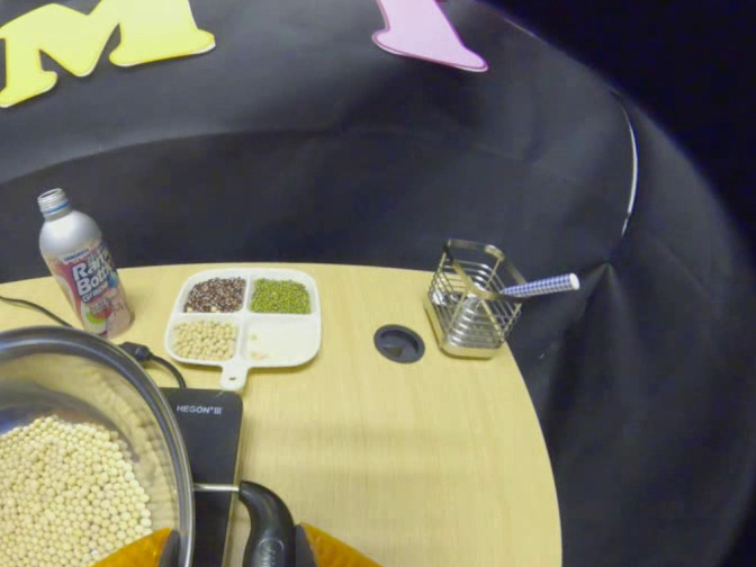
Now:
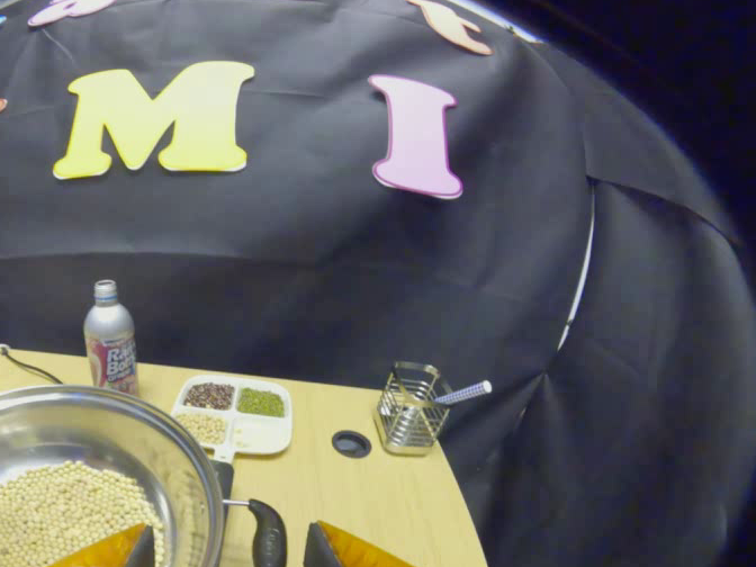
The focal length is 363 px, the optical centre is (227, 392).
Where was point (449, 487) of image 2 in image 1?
[519, 400]
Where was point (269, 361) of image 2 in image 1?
[287, 243]
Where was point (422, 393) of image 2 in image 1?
[483, 278]
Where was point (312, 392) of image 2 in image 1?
[344, 276]
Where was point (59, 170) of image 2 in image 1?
[2, 100]
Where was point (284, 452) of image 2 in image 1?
[312, 361]
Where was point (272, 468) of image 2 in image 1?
[298, 384]
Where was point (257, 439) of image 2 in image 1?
[277, 346]
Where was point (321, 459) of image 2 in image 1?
[361, 367]
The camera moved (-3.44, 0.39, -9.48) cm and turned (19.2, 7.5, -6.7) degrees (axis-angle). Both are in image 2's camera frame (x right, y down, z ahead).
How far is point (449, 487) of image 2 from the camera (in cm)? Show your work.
Match in image 1: (519, 400)
Lens distortion: too large to triangulate
Estimated depth ≈ 37.4 cm
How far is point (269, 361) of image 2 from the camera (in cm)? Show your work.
Match in image 1: (287, 243)
Lens distortion: too large to triangulate
Estimated depth ≈ 68.8 cm
